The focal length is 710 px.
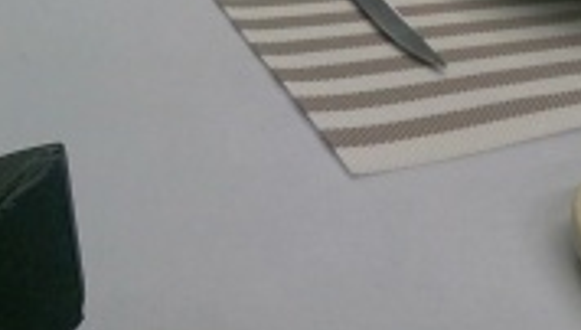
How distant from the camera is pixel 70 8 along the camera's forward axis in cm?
31.5

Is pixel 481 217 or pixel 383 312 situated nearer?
pixel 383 312

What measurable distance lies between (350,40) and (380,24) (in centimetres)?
2.1

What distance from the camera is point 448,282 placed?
0.200 m

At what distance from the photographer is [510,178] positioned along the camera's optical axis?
0.794 ft

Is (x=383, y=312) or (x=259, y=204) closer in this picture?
(x=383, y=312)

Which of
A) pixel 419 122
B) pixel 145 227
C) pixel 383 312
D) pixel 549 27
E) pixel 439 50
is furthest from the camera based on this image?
pixel 549 27

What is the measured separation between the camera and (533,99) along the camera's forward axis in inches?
11.31

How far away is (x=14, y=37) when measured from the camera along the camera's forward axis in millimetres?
290

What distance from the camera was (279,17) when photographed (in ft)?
1.067

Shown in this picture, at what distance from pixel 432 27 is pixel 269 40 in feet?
0.270

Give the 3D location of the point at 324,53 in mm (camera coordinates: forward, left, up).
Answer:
(301, -15, 47)

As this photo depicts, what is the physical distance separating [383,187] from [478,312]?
0.184 feet

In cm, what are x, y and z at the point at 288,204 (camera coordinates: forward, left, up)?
(22.3, 0.0, -1.2)

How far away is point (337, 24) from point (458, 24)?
6.1 centimetres

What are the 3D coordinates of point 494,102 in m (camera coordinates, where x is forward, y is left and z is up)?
(0.281, -0.083, 0.025)

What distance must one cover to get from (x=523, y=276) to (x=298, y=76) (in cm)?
12.3

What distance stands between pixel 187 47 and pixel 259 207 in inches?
4.07

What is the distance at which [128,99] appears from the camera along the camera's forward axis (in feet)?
0.859

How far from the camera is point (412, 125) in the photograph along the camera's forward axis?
0.862 feet

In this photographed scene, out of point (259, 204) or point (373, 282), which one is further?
point (259, 204)

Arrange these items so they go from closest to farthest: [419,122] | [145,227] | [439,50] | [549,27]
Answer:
[145,227], [419,122], [439,50], [549,27]

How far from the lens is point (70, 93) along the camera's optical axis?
0.261m
